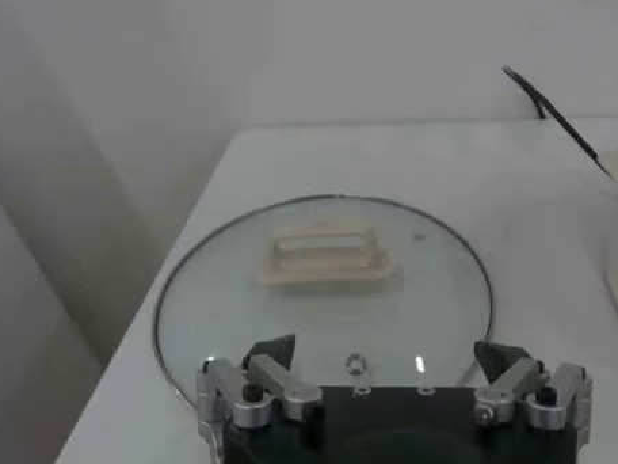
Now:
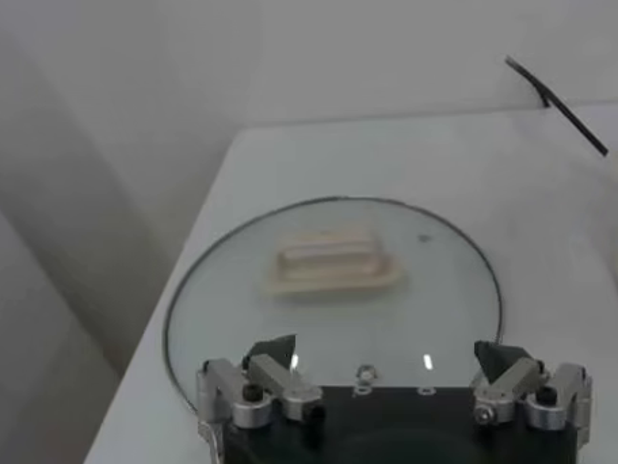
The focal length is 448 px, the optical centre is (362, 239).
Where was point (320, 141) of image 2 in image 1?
[318, 143]
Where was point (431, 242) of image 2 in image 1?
[426, 241]
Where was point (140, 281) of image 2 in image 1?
[132, 278]
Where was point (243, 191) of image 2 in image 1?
[240, 188]
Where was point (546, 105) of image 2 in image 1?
[542, 115]
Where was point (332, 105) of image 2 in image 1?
[332, 108]
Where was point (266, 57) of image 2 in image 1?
[268, 58]
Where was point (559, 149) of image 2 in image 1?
[553, 158]
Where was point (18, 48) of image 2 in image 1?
[22, 39]
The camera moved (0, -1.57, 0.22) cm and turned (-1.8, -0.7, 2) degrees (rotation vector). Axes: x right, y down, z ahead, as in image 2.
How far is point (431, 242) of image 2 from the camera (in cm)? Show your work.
Match in image 1: (426, 241)
Lens distortion: small
Corrected for the turn = (426, 241) rotated by (1.8, 0.7, -2) degrees = (431, 225)
Parallax in y = 225 - 242 = -17 px
Pixels from centre = 225 - 239 = -14 px
Depth = (focal length · move down - pixels from centre · move ahead) / parallax = (448 · (-1.57) - (-14) · 0.22) / (-17) = (-703.36 - (-3.08)) / (-17) = -700.28 / (-17) = 41.2 cm
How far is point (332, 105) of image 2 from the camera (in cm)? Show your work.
Match in image 1: (332, 108)
Lens distortion: small
Corrected for the turn = (332, 108) rotated by (1.8, 0.7, -2) degrees = (332, 94)
Parallax in y = 94 - 105 = -11 px
Pixels from centre = 94 - 239 = -145 px
Depth = (focal length · move down - pixels from centre · move ahead) / parallax = (448 · (-1.57) - (-145) · 0.22) / (-11) = (-703.36 - (-31.9)) / (-11) = -671.46 / (-11) = 61.0 cm
